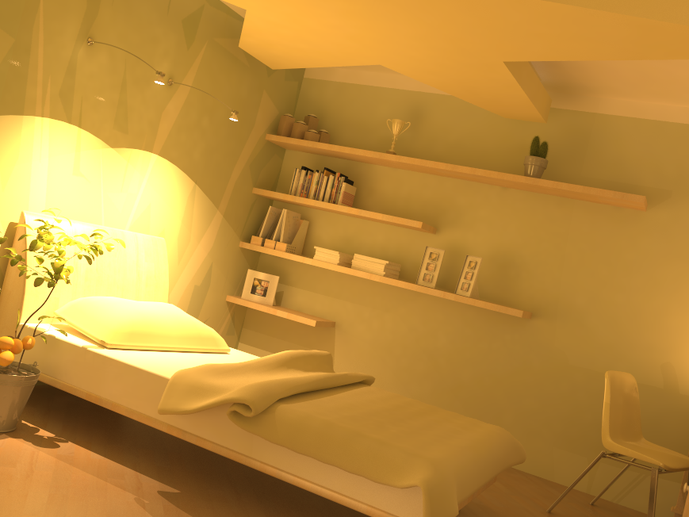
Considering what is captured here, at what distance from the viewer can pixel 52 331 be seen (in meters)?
3.30

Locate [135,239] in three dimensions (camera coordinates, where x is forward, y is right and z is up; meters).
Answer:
(4.05, -1.19, 0.11)

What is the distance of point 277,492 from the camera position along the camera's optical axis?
2986mm

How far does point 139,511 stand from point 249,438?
462 mm

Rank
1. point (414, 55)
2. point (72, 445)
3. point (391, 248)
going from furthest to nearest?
point (391, 248) > point (414, 55) > point (72, 445)

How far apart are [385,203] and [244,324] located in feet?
4.70

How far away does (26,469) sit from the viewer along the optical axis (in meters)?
2.63

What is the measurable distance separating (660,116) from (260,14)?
8.11 ft

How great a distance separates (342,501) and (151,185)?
239cm

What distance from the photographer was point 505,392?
4.47 meters

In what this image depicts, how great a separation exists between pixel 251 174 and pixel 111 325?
2.03m

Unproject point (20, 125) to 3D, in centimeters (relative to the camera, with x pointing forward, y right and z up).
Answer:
(333, -152, 62)

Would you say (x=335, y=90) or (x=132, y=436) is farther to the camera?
(x=335, y=90)

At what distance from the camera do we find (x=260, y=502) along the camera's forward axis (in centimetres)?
284

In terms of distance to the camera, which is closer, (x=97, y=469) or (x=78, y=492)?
(x=78, y=492)

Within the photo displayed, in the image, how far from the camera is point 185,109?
14.1ft

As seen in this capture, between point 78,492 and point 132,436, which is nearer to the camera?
point 78,492

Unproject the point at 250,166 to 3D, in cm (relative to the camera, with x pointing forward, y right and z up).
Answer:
(500, -67, 65)

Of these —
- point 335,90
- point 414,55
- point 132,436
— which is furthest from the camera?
point 335,90

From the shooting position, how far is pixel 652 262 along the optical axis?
4174 millimetres

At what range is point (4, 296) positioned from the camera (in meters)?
3.38

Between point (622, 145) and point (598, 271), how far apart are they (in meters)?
0.80

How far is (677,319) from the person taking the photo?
4085 mm
